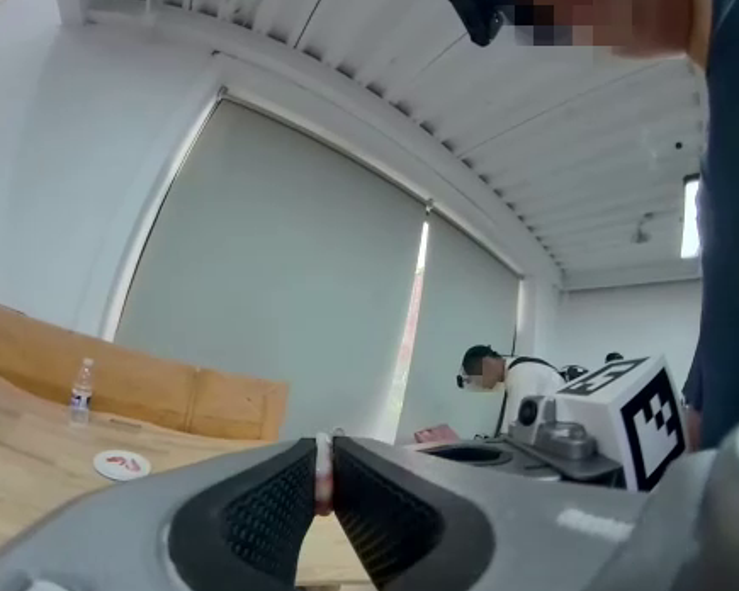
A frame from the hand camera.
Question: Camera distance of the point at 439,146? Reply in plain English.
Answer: Depth: 1.91 m.

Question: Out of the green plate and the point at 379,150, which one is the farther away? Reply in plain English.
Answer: The camera can't see the green plate from here.

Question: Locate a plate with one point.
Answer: 124,467

